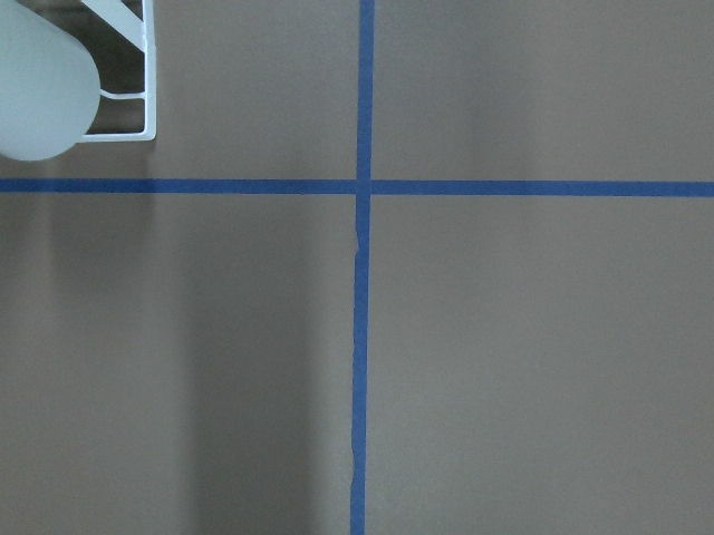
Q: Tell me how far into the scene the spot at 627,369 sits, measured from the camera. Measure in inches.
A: 14
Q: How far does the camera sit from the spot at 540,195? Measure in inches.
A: 14
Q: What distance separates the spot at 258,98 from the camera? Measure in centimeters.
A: 35
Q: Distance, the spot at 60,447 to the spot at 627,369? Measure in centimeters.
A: 40
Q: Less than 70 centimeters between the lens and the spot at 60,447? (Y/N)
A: Y
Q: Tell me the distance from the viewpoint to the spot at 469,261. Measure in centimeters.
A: 35
